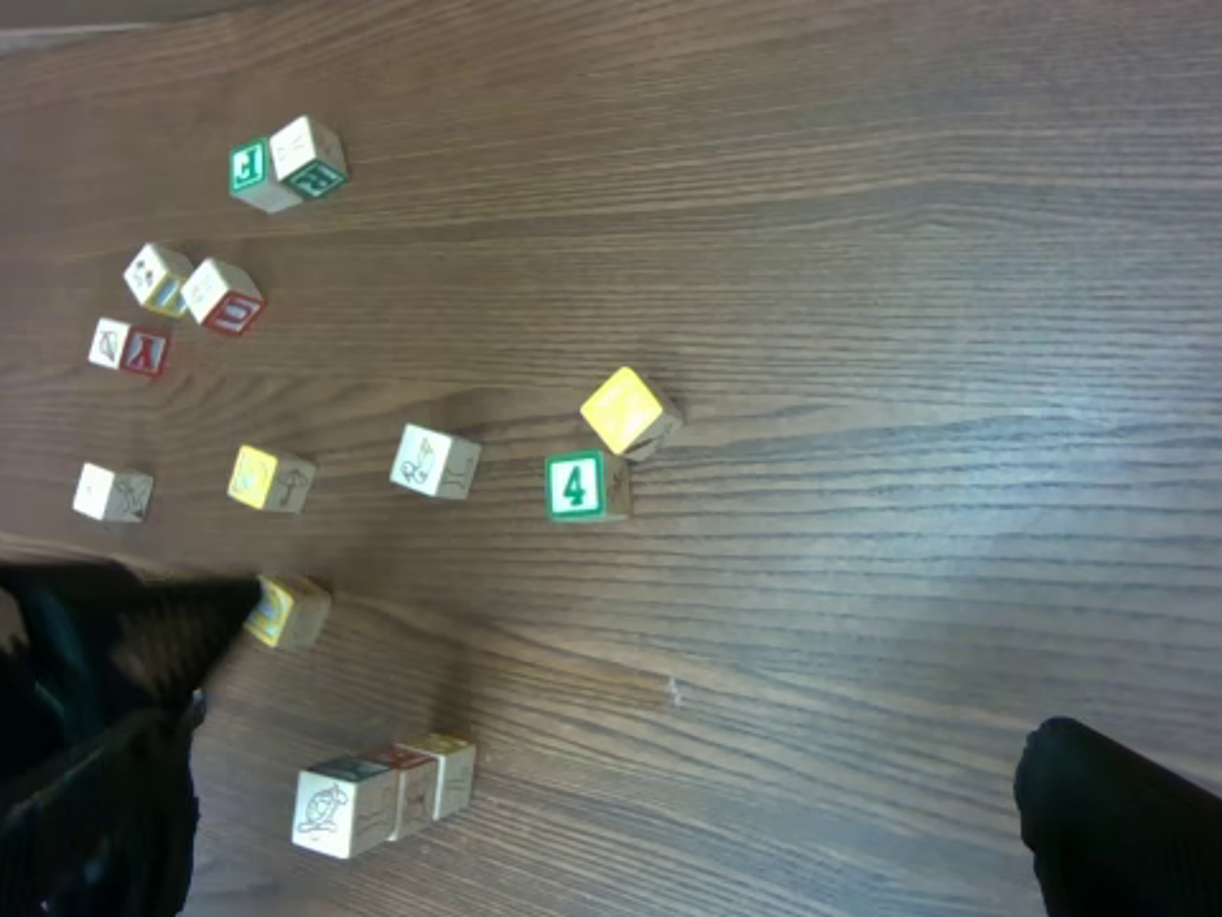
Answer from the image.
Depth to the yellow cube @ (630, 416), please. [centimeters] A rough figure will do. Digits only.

37

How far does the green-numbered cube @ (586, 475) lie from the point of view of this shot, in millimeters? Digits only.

375

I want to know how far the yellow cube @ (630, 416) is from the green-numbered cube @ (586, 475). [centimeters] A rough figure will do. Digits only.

3

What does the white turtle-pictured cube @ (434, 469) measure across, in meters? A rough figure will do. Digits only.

0.04

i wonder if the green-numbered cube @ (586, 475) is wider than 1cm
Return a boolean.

True

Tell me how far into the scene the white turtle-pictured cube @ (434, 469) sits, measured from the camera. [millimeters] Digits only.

410

